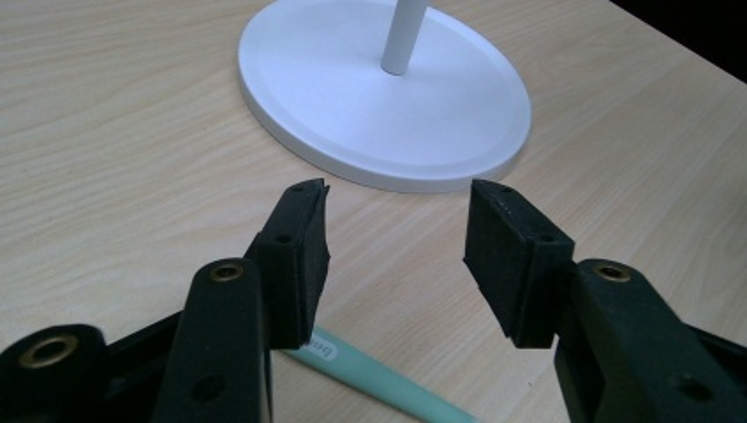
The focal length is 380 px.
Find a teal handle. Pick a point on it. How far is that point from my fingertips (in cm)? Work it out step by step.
Where the fingertips would meet: at (407, 218), depth ≈ 11.2 cm
Teal handle: at (328, 355), depth ≈ 15.4 cm
Ahead = object depth - fingertip depth = 15.4 - 11.2 = 4.2 cm
Right of the fingertips ≈ -2.8 cm
Down from the fingertips ≈ 5.6 cm
Total distance = √(ahead² + right² + down²) = √(4.2² + (-2.8)² + 5.6²) = 7.5 cm
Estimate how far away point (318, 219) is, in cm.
9.7
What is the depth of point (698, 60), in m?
0.43
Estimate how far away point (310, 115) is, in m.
0.23
